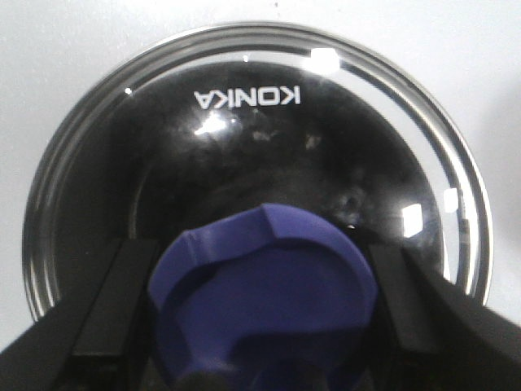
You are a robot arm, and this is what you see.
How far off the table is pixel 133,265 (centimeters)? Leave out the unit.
15.3
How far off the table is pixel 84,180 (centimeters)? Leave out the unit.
8.4
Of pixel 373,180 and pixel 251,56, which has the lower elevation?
pixel 251,56
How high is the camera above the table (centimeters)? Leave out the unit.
25.1
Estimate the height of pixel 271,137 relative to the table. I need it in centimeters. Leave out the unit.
8.0
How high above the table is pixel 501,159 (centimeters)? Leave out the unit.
0.0
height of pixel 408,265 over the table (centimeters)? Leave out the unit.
14.9
